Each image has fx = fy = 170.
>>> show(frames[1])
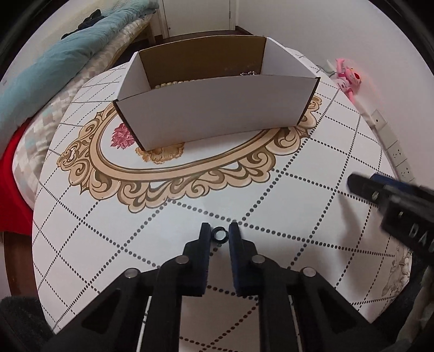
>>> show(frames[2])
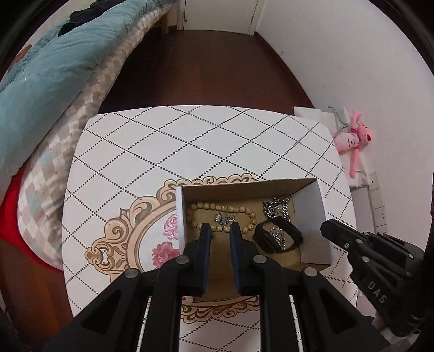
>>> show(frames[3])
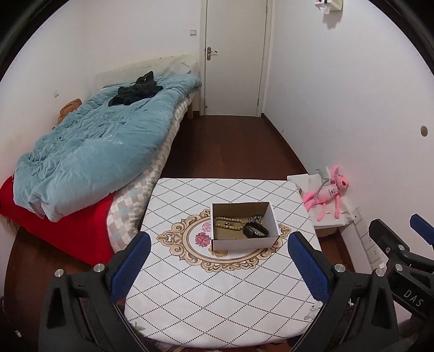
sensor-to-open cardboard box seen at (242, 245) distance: 41.1 cm
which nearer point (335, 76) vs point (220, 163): point (335, 76)
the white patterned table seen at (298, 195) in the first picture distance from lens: 13.9 cm
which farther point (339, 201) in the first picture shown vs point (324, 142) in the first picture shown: point (324, 142) in the first picture shown
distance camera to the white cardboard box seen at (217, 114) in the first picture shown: 13.5 cm
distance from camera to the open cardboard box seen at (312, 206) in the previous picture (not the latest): 20.2 cm
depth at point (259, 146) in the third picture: 171.3 cm
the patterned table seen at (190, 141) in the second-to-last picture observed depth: 26.1 cm
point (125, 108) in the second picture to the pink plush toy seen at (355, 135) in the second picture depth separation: 23.4 cm
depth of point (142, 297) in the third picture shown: 31.6 cm
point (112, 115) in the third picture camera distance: 102.3 cm
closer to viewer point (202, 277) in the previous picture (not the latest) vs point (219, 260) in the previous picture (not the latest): point (202, 277) in the previous picture (not the latest)
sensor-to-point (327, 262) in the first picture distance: 11.3 cm
